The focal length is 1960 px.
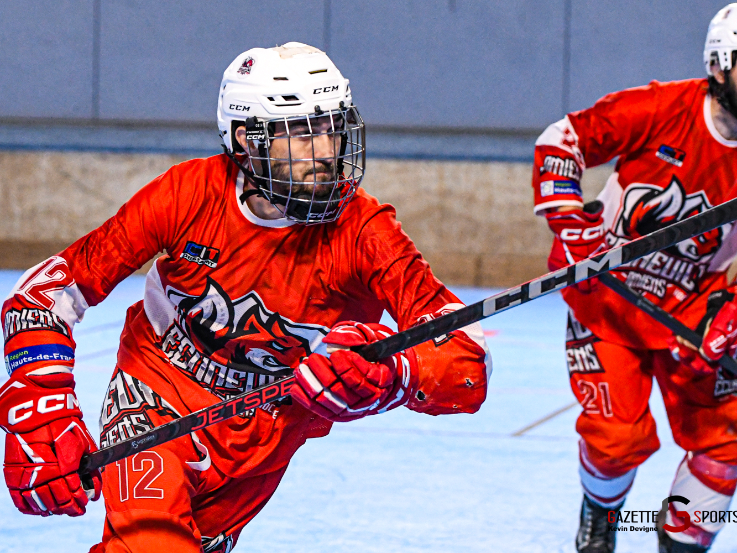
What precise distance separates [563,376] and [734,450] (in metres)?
5.60

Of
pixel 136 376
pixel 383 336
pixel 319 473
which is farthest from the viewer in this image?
pixel 319 473

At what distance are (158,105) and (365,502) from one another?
12.4 metres

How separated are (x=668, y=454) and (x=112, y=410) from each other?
15.0ft

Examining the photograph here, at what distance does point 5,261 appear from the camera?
64.0 ft

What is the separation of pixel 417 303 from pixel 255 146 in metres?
0.56

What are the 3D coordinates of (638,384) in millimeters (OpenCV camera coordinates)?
(899, 358, 6513)

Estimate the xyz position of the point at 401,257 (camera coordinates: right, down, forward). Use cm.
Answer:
(7, -4, 442)

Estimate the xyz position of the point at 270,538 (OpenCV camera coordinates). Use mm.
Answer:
(-334, 890, 6640)

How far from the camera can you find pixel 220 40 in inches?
753

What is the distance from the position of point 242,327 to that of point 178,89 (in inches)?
583

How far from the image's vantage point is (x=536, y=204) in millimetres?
6626

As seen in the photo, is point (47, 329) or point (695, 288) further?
point (695, 288)

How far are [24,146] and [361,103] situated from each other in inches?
132

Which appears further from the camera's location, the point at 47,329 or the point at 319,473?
the point at 319,473

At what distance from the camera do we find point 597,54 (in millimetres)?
18441

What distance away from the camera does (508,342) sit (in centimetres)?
1397

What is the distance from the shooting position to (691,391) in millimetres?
6482

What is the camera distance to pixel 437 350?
416cm

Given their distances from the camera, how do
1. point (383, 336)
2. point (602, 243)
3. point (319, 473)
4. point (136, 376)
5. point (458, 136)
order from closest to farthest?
point (383, 336) < point (136, 376) < point (602, 243) < point (319, 473) < point (458, 136)

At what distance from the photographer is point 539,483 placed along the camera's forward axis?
7884 millimetres

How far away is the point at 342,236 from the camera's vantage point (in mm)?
4637
